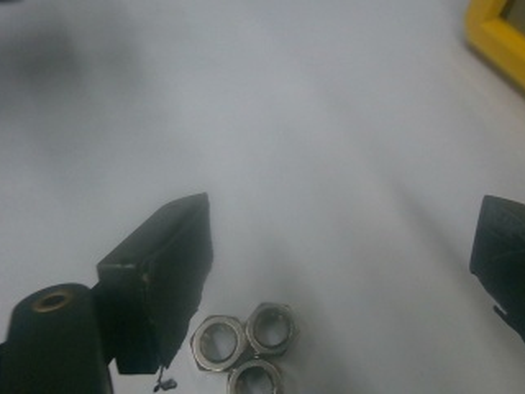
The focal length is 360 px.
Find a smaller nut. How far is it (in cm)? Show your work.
Location: (271, 317)
Opposite edges: (271, 304), (271, 355)
Apparent span = 355 - 304 = 51 px
True span ≈ 2.0 cm
Distance from the camera = focal length * true span / apparent span = 360 * 2.0 / 51 = 14.1 cm
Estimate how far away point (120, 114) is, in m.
0.216
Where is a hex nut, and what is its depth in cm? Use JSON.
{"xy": [256, 363], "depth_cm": 14.0}
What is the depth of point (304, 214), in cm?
18.6
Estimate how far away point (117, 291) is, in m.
0.064
